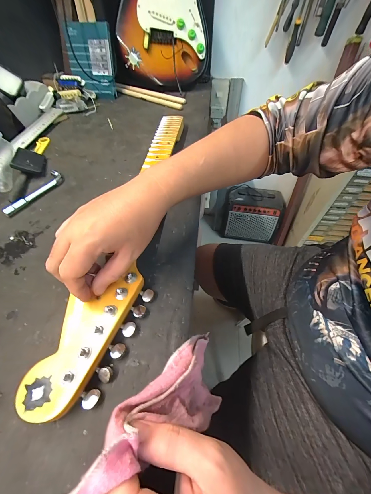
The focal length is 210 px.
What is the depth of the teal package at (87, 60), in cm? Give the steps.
Endpoints: (89, 22), (98, 97)
True size ≈ 23.5 cm
Apparent size = √((98 - 89)² + (97 - 22)²) = 76 px
Depth = focal length · true size / apparent size = 210 · 23.5 / 76 = 64.9 cm
